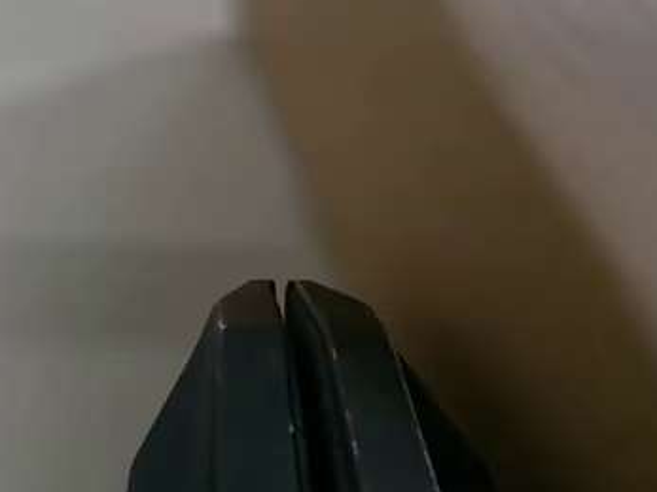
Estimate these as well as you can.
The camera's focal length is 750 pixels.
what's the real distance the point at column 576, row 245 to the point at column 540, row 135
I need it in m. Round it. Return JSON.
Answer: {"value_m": 0.01}
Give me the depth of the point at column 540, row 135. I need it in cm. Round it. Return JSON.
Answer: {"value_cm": 7}
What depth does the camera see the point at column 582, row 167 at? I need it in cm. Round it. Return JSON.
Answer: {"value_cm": 7}
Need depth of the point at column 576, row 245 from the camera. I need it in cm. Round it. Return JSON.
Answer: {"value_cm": 7}
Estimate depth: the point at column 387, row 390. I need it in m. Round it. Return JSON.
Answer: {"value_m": 0.07}
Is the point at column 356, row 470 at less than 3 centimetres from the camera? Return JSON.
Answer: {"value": false}
